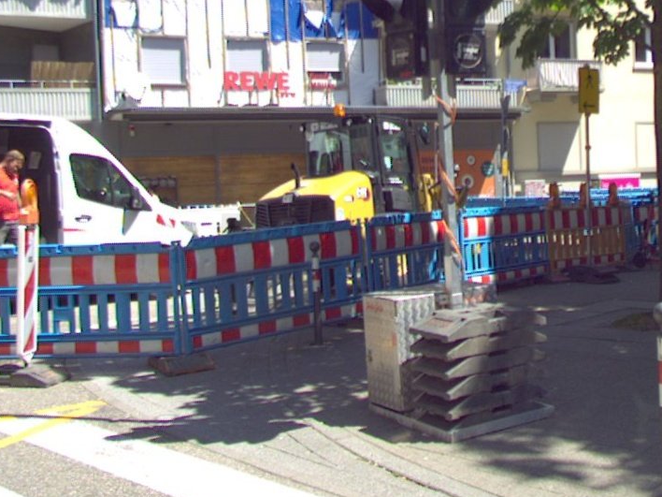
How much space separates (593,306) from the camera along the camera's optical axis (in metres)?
10.3

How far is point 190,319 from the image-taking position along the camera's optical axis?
1171 cm

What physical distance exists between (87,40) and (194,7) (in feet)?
10.3

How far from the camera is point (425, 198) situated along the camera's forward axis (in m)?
13.2

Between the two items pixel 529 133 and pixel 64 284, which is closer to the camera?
pixel 64 284

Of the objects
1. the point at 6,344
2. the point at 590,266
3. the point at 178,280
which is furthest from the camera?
the point at 590,266

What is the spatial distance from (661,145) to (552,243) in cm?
2113

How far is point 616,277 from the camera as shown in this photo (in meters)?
12.4

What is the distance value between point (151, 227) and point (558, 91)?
2044 cm

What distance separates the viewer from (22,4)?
83.6ft

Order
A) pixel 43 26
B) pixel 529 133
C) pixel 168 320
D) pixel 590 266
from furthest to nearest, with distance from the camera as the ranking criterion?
pixel 529 133, pixel 43 26, pixel 590 266, pixel 168 320

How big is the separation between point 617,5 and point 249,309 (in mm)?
6297

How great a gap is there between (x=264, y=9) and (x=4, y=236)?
16847 millimetres

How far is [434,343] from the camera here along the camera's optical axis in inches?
332

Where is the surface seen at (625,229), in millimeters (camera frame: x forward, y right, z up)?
(13793, 4457, 265)

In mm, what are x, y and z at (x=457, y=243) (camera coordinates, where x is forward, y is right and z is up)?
(10637, 1463, 48)

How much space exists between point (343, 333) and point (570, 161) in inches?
912

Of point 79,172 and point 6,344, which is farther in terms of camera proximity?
point 79,172

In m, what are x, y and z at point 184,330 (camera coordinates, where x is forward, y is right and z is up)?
(10.85, -1.64, -0.90)

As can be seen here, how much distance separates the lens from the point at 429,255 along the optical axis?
10.0 meters

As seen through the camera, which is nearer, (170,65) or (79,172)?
(79,172)

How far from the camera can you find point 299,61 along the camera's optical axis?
2762 cm

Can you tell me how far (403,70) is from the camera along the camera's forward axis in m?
30.1
